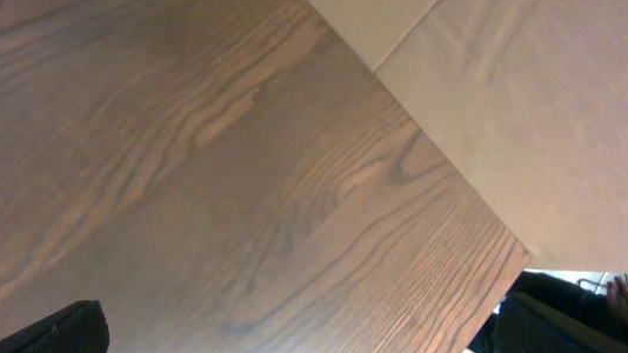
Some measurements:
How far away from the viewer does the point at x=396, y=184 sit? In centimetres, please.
I'd estimate 56.2cm.
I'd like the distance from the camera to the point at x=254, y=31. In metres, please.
Roughly 0.548m from the viewpoint.
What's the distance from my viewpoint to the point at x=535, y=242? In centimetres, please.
Looks like 57.5cm.
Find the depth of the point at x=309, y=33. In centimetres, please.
I'd estimate 57.5cm.
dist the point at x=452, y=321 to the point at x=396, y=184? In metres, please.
Close to 0.208m.
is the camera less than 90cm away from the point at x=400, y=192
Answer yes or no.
Yes.
